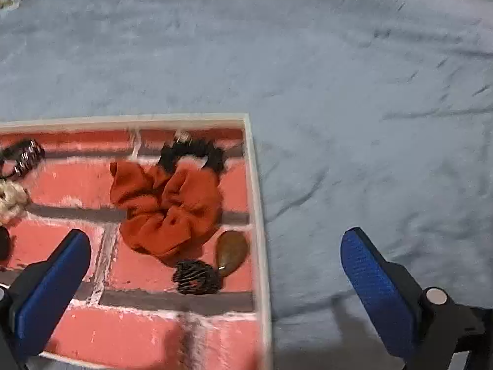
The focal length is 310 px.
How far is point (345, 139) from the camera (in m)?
0.322
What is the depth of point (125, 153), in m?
0.323
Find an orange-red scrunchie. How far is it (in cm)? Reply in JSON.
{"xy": [173, 209], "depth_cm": 22.4}
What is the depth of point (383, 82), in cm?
39.6
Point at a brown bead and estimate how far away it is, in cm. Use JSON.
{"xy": [230, 245], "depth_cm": 22.7}
